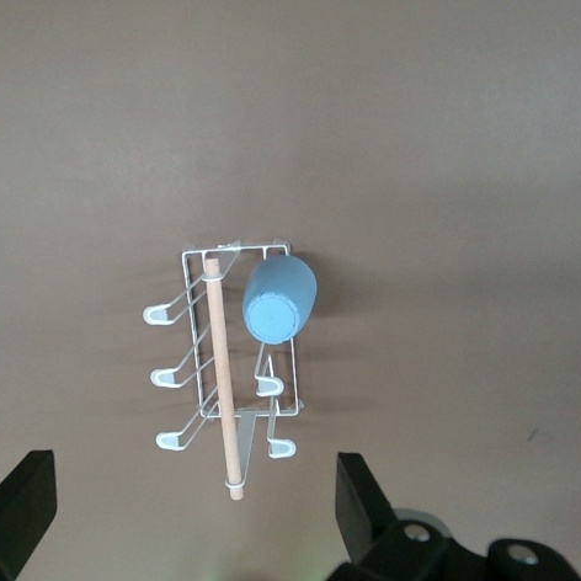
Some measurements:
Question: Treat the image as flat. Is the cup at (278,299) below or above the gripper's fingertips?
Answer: Above.

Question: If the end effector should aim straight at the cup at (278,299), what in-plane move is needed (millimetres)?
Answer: 59 to the right and 38 up

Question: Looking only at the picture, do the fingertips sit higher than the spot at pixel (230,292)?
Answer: No.

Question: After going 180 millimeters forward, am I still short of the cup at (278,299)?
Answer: Yes.

